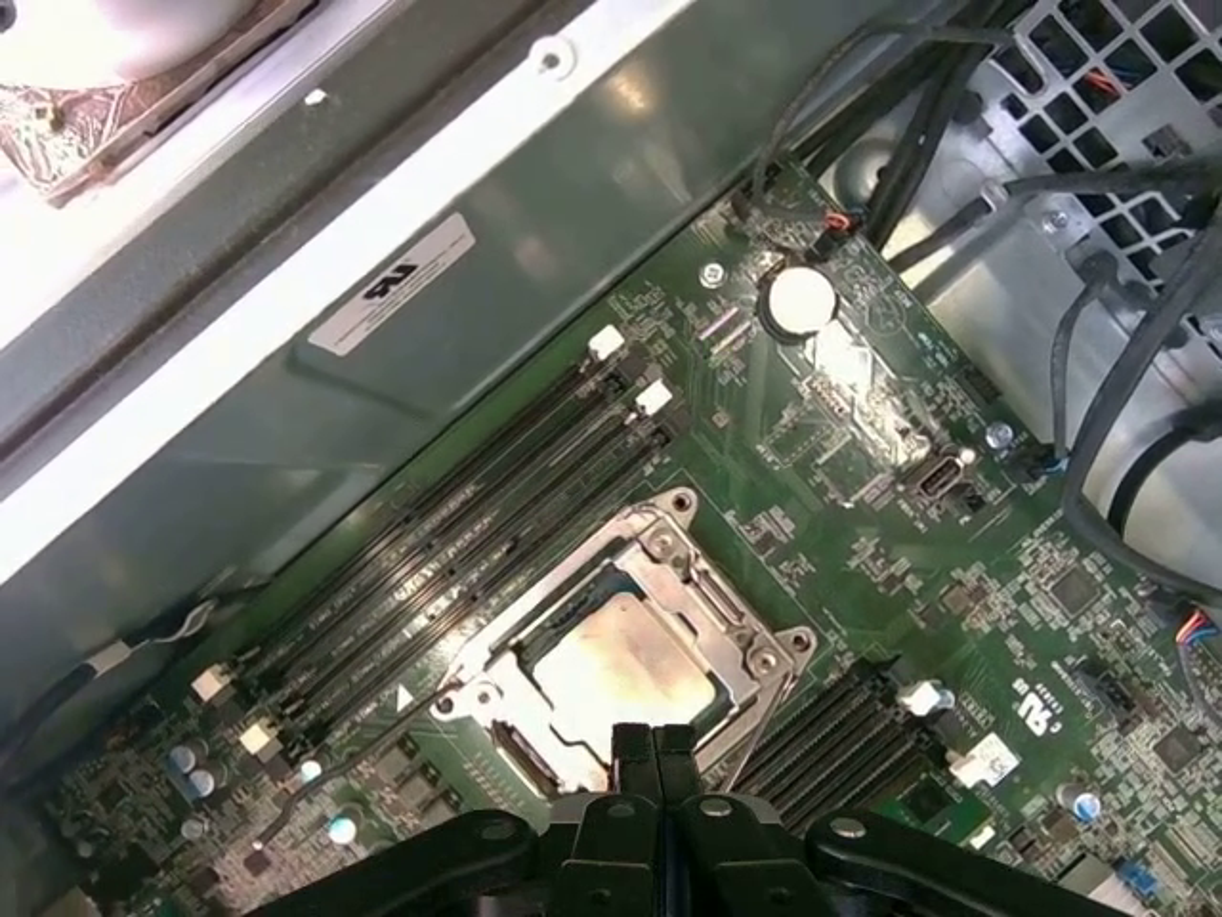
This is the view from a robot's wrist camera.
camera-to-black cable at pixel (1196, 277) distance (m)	0.16
